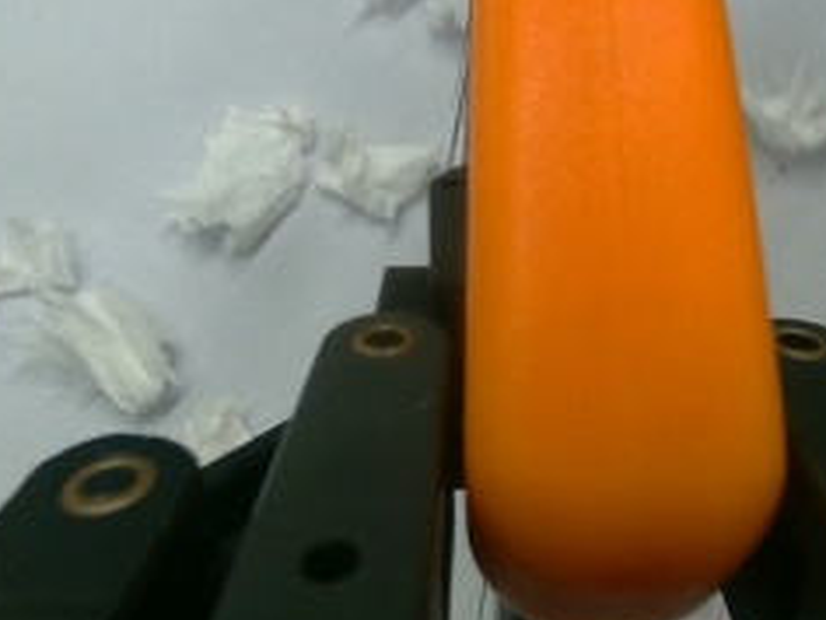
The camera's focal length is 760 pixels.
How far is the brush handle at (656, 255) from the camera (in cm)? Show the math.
True size: about 2.7 cm
Endpoints: (470, 255), (757, 255)
Size in the image = 757 - 470 = 287 px
Distance from the camera = focal length * true size / size in the image = 760 * 2.7 / 287 = 7.1 cm
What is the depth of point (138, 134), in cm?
25.0
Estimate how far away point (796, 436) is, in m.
0.07
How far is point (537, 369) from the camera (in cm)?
6.7
